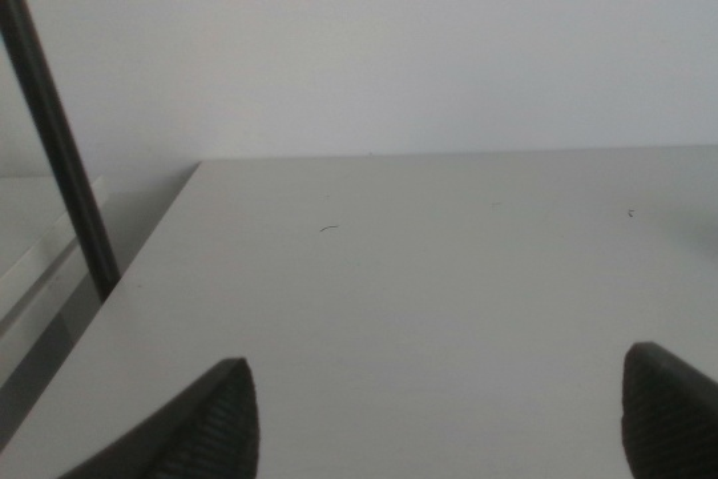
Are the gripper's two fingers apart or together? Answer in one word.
Apart

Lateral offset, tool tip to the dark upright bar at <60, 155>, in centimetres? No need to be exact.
left: 25 centimeters

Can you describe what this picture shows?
A nearly bare pale table stands against a light wall, with a few tiny dark specks on it, a dark pole at the left and two dark gripper fingers at the bottom.

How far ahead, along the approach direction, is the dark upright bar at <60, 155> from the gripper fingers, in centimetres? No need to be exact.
30 centimeters

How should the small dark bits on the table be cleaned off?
Wipe gently with a cloth

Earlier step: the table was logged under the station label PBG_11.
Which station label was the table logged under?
PBG_11

